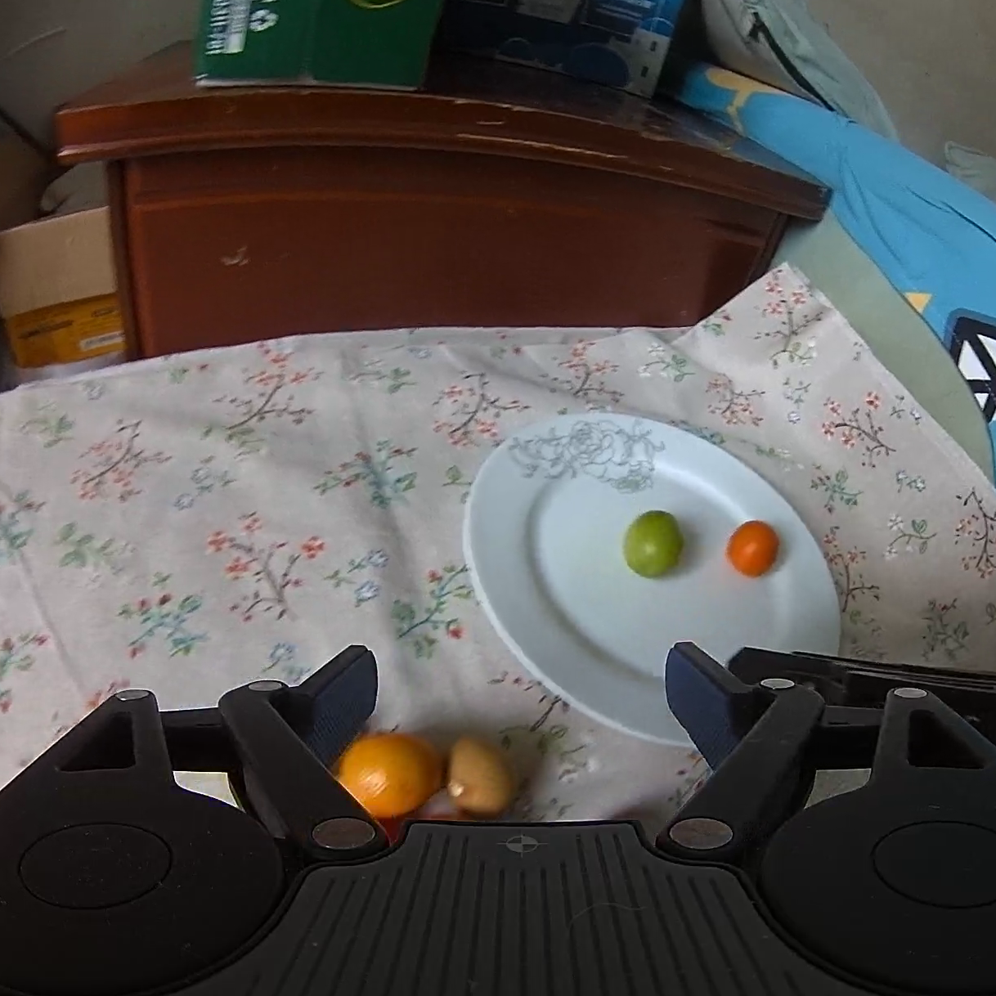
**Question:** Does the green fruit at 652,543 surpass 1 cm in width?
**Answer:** Yes.

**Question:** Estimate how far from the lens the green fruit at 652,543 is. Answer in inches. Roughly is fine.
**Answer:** About 11 in.

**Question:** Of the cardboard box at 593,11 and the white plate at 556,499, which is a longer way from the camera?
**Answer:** The cardboard box.

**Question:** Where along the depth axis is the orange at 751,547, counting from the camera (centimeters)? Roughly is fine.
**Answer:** About 31 cm.

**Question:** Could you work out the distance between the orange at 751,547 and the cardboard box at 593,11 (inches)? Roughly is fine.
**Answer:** About 18 in.

